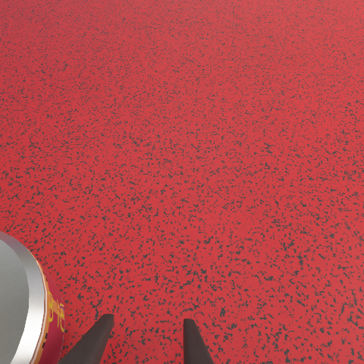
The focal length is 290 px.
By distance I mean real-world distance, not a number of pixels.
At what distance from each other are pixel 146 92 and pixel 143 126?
4.4 centimetres

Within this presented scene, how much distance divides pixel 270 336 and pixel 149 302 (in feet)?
0.184

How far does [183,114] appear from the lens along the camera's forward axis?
225 mm

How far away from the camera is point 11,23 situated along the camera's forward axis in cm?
31.7

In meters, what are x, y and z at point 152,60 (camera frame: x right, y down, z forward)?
(-0.029, -0.116, 0.275)

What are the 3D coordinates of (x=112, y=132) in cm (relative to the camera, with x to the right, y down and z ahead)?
(-5.1, -3.6, 21.0)

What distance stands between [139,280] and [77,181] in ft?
0.251

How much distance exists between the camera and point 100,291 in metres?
0.139

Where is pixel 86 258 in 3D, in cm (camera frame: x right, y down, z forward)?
(-5.0, 4.0, 15.0)

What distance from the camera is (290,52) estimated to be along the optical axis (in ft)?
0.949

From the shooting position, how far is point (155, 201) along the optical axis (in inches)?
6.84

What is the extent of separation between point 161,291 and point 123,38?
0.262 metres

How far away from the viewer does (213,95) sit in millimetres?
242

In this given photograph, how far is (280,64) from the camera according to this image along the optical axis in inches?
10.85

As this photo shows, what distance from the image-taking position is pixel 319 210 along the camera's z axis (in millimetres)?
174

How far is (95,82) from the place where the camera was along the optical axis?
0.819ft

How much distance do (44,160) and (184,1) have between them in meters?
0.291
